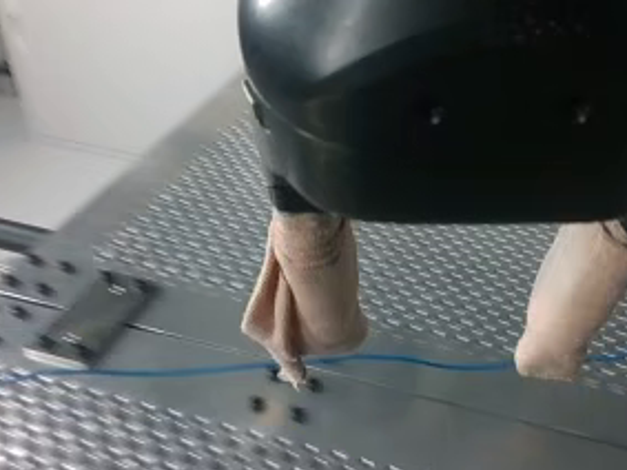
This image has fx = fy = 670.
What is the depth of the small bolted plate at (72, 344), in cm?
53.8
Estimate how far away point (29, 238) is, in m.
0.649
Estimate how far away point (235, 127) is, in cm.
79.0
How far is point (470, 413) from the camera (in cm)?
49.6
